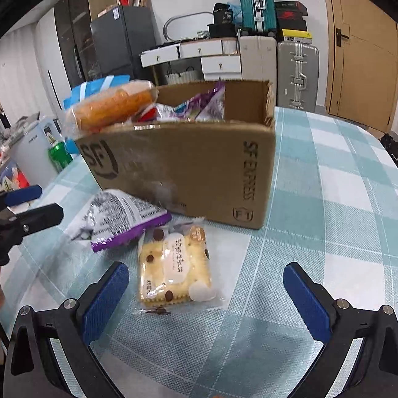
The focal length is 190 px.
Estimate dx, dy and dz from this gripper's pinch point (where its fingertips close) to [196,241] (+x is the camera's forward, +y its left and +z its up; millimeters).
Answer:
(27, 8, 9)

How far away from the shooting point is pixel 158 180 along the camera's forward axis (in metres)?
0.169

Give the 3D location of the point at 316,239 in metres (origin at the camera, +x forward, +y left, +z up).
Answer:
(0.152, -0.113, -0.038)

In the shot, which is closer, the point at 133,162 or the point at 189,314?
the point at 189,314

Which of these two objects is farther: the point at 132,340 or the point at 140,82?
the point at 140,82

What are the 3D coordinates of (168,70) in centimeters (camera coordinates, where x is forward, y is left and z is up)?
(181.7, 36.3, 152.7)

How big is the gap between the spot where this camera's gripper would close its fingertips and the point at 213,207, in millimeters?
56

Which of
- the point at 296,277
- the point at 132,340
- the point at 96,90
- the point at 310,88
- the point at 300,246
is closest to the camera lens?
the point at 296,277

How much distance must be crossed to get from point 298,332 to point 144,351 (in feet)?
0.385

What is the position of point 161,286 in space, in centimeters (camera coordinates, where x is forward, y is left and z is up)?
(12.8, 2.9, -6.6)

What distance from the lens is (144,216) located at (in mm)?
162

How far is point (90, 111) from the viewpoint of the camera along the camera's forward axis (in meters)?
0.139

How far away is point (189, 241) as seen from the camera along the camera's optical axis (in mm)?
155

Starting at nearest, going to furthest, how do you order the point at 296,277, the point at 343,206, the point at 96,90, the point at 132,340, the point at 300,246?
the point at 296,277 → the point at 132,340 → the point at 300,246 → the point at 343,206 → the point at 96,90

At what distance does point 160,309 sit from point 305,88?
1.735 meters

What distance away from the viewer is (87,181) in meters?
0.290

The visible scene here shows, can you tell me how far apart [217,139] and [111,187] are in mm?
153

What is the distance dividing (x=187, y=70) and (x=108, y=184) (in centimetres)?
221.0

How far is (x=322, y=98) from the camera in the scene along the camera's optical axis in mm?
1557

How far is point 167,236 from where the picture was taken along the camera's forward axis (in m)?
0.162

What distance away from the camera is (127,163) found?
166 mm

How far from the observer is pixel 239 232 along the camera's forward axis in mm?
173

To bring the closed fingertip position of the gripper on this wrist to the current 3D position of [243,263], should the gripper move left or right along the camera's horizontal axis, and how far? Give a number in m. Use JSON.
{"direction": "right", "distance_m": 0.032}

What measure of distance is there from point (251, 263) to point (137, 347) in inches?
4.69

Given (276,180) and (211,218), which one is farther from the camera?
(276,180)

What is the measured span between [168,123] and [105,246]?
106 millimetres

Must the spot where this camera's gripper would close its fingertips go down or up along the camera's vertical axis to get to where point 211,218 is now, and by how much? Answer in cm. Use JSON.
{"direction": "up", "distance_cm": 2.6}
